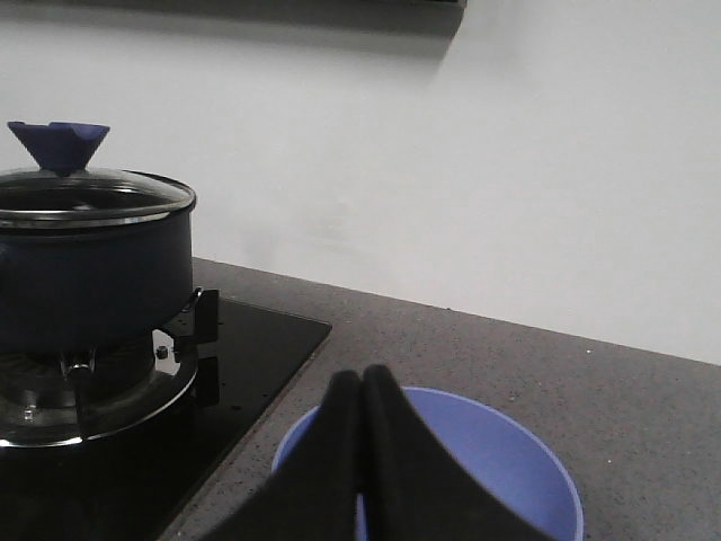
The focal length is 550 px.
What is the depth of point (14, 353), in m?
0.34
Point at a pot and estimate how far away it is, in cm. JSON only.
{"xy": [96, 271], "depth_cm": 33.5}
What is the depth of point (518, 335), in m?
0.58
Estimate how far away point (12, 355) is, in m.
0.37
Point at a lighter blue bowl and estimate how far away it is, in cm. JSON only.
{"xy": [501, 455], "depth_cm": 31.8}
